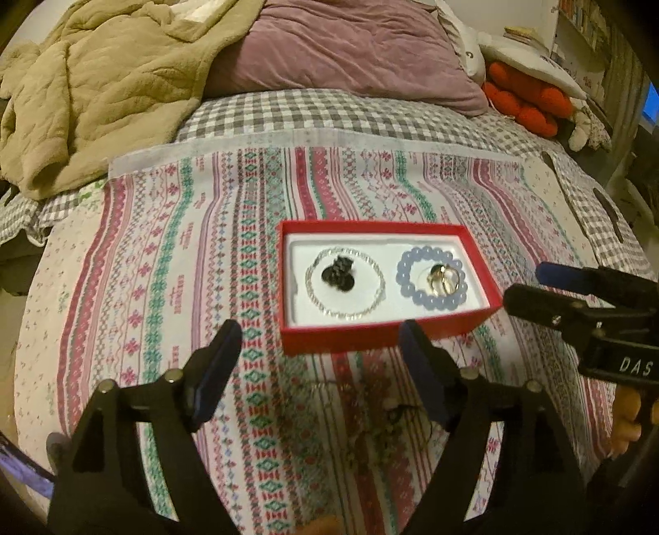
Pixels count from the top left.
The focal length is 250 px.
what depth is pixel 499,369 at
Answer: 183 millimetres.
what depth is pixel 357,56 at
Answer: 459 millimetres.
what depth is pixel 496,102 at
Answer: 621 millimetres.
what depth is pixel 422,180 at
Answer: 357 millimetres.
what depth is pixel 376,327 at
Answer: 152 millimetres.
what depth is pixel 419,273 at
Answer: 201 millimetres.
